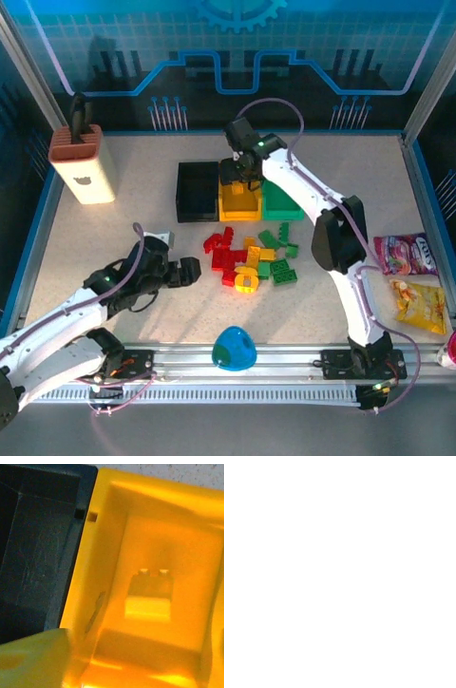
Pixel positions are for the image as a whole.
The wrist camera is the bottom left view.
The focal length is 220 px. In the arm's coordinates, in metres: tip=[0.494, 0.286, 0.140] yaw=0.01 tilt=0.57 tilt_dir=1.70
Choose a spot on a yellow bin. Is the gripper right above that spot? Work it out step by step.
Yellow bin: at (103, 551)
Going straight down, the gripper lands at: (152, 615)
Gap right in the image ~ -0.036 m
Gap up in the image ~ 0.048 m
Image right, in the arm's axes = (cos(yaw), sin(yaw)) = (cos(0.01), sin(0.01)) = (1.000, 0.010)
Image up, in the arm's axes = (-sin(yaw), cos(yaw)) = (-0.010, 1.000)
Move = gap right * image right + gap up * image up = -0.036 * (1.000, 0.010) + 0.048 * (-0.010, 1.000) = (-0.036, 0.048) m
Target = tip + move = (0.494, 0.286) + (-0.036, 0.048) = (0.458, 0.334) m
Length of the move = sqrt((-0.036)**2 + 0.048**2) = 0.060 m
Lined up (within 0.02 m)? 0.060 >= 0.02, so no
